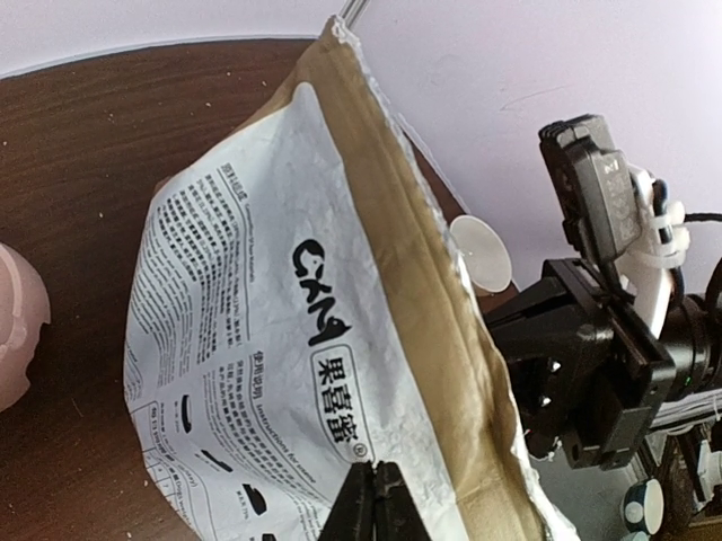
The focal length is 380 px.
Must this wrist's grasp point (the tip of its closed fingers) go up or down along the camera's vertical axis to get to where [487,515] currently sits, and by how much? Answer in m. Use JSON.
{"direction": "down", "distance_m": 0.022}

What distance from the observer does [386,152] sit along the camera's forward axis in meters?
0.118

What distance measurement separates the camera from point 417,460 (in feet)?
0.343

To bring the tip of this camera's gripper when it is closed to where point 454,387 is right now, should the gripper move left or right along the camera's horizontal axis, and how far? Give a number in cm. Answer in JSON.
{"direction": "right", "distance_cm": 2.3}

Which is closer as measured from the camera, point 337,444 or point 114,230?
point 337,444

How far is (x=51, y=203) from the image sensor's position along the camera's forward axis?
297 millimetres

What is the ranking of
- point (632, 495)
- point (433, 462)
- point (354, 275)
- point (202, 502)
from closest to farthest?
point (433, 462) < point (354, 275) < point (202, 502) < point (632, 495)

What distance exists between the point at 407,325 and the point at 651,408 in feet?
0.354

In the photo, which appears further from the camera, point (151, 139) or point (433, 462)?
point (151, 139)

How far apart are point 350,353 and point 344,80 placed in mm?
99

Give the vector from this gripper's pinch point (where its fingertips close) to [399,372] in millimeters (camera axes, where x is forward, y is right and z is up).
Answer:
(17, 8, 26)

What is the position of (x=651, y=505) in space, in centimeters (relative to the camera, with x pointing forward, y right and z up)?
(48.2, 51.8, -41.3)

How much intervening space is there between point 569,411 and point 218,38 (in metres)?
0.706

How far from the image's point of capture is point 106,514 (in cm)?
22.2

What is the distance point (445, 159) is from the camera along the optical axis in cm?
68.7

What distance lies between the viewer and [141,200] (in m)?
0.355

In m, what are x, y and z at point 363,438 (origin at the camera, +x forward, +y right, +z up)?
(0.109, -0.002, -0.048)

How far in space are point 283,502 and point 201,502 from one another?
0.172ft

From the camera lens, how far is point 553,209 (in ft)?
1.913

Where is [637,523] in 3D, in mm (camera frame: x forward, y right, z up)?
(469, 481, -436)

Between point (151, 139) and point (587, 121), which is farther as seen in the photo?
point (151, 139)

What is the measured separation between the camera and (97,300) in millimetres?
294

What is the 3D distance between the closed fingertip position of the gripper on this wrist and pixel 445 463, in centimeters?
2.3

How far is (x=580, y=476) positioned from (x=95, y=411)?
0.669m

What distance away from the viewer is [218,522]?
154mm

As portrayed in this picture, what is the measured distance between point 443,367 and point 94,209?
39.5 centimetres

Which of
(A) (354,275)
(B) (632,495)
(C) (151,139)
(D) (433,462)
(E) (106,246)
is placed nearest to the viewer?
(D) (433,462)
